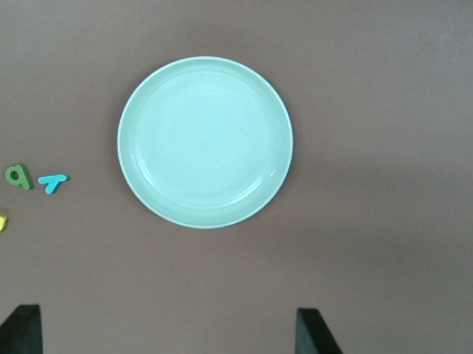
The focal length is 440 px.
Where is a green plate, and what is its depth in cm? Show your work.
Position in the image: (204, 141)
Edges: (117, 142), (293, 142)
Span in pixels = 293 − 117 = 176 px
Real span ≈ 19.8 cm
Distance from the camera = focal length × real span / span in pixels = 440 × 19.8 / 176 = 49.5 cm
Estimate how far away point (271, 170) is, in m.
0.503
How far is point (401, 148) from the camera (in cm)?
50.8
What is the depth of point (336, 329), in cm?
56.2
